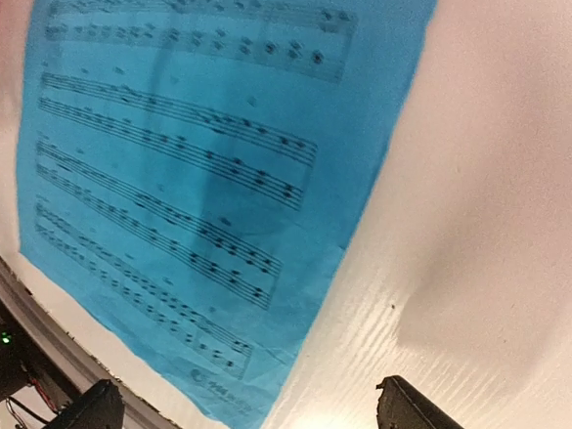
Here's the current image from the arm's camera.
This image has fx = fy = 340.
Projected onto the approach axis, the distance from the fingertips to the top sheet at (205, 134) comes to 6 centimeters.
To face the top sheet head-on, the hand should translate 2 centimeters left and 7 centimeters up.
